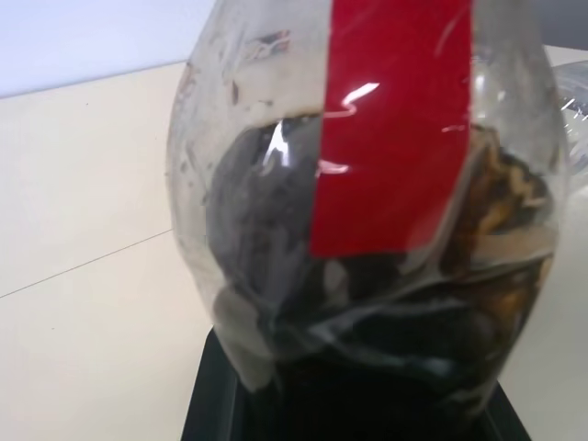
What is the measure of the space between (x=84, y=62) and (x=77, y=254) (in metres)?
0.39

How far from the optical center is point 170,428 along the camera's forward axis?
0.431ft

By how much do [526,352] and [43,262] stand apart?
249 mm

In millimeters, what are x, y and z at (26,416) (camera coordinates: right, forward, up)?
(-102, 137, -75)

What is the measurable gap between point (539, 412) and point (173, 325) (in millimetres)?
152

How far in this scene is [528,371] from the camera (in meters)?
0.14

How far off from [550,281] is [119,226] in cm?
23.5

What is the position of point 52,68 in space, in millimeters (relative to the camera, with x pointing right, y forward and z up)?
(-312, 464, 200)

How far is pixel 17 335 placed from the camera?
16.6cm

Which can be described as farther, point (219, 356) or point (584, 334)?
point (584, 334)

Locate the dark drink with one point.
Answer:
[277,211]

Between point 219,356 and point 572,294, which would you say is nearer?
point 219,356

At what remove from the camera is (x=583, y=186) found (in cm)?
21.1

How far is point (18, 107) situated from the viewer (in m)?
0.42

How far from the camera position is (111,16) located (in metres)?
0.47

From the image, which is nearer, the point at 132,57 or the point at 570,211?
the point at 570,211

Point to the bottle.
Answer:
[367, 231]

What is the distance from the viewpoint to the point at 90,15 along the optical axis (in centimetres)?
45.7

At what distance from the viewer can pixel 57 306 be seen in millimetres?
179
